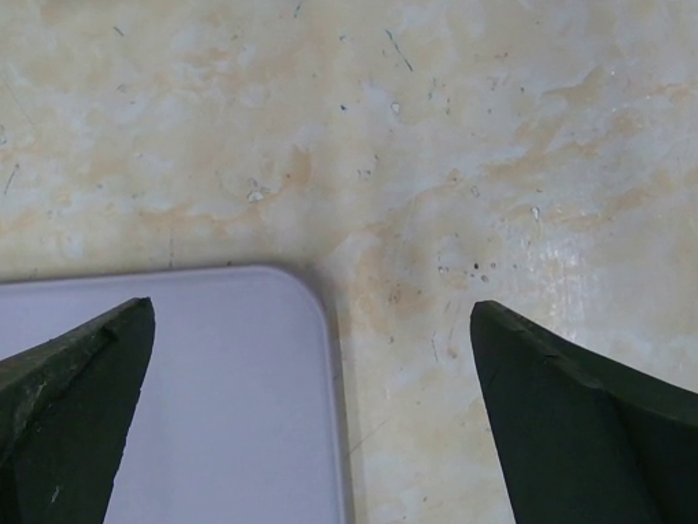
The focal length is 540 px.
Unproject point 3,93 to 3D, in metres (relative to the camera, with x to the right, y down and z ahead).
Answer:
(-0.196, -0.095, 0.291)

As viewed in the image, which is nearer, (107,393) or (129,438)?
(107,393)

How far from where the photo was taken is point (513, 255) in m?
0.260

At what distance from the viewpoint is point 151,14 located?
0.908 feet

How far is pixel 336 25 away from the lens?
10.42 inches

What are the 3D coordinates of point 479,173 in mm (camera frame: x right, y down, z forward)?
(62, -43, 260)

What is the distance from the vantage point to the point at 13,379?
0.287 ft

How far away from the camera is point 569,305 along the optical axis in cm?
25.8

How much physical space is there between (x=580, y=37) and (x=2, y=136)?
12.22 inches

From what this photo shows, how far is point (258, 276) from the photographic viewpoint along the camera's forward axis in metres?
0.273

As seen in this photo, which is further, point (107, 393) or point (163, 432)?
point (163, 432)

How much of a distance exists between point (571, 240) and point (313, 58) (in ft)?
0.505

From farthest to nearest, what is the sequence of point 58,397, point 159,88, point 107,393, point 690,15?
point 159,88, point 690,15, point 107,393, point 58,397

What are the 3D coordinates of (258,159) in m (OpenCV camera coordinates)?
(-0.047, -0.053, 0.274)

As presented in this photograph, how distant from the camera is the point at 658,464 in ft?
0.239

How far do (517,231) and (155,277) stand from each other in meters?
0.185

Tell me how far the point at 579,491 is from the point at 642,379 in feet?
0.072

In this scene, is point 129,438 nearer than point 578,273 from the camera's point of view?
No

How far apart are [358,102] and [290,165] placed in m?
0.047

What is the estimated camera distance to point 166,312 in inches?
11.11

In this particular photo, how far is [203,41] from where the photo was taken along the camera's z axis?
0.274 meters

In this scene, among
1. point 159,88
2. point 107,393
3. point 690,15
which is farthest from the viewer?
point 159,88

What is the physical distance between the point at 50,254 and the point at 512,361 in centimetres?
26.6
